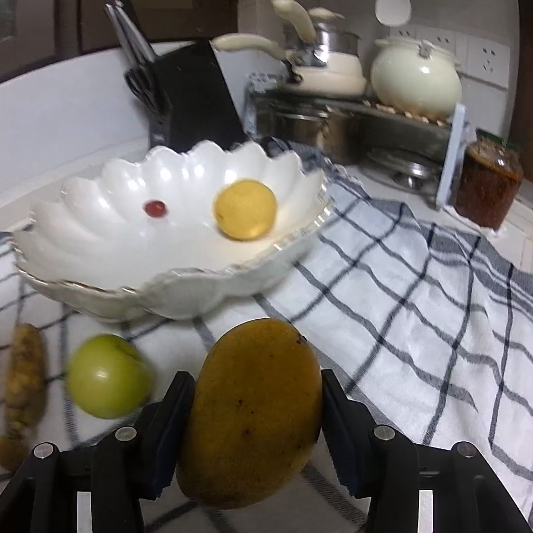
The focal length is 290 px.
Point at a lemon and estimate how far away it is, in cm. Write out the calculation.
Pixel: (245, 207)
Endpoints: (218, 227), (273, 193)
Size in pixels = sqrt((273 - 218)**2 + (227 - 193)**2) = 65 px
True size ~ 5.7 cm
Distance from the camera = focal length * true size / size in pixels = 290 * 5.7 / 65 = 25.4 cm
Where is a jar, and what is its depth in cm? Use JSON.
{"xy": [475, 196], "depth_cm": 32.0}
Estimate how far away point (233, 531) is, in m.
0.11
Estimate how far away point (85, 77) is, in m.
0.32
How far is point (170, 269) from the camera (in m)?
0.25
